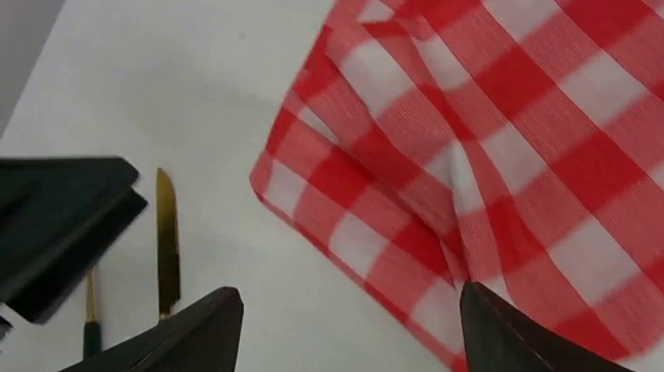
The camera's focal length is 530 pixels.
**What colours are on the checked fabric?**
The checked fabric is red and white.

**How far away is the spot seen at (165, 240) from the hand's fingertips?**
roughly 10.7 inches

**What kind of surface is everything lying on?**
A plain, pale, smooth surface

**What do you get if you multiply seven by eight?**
Fifty-six

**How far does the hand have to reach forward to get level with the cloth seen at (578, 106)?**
roughly 5.3 inches

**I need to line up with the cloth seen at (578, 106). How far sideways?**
4.4 inches to the right

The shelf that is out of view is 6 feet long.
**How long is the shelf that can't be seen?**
6 feet

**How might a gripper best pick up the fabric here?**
Pinch a raised fold and lift gently

